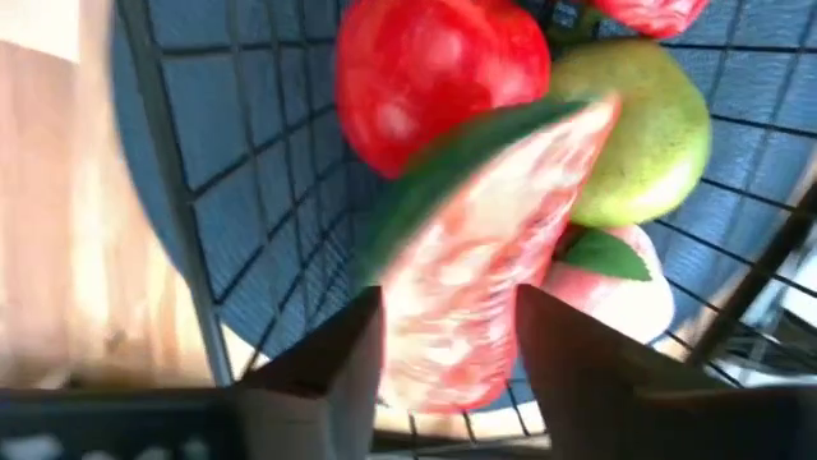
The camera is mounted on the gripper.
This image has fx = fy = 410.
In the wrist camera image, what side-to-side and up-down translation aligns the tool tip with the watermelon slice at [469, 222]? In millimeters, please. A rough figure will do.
4 millimetres right / 18 millimetres up
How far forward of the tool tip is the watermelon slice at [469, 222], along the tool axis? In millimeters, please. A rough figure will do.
10 millimetres
